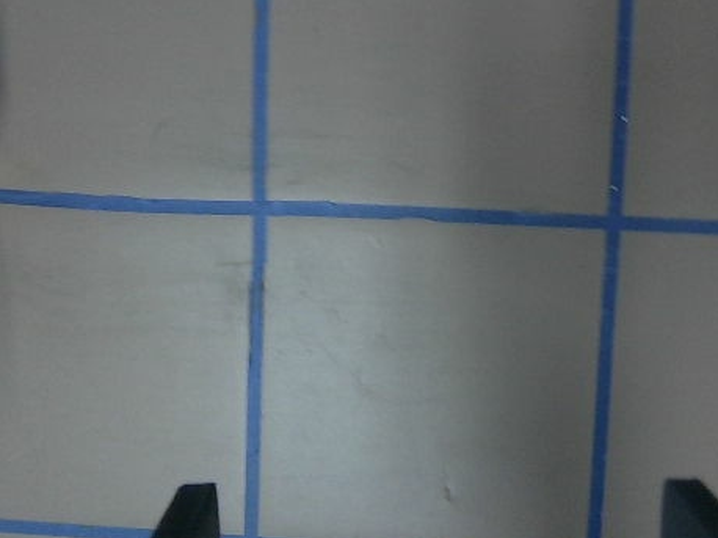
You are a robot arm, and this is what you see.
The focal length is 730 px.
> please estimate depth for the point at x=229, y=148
49.5 cm
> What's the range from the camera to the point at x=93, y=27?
49.1 cm
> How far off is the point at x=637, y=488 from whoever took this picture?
50.5 cm
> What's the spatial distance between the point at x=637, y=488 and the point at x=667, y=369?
8.6 cm
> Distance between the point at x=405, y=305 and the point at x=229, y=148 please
16.1 cm
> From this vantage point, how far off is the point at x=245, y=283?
50.6 cm
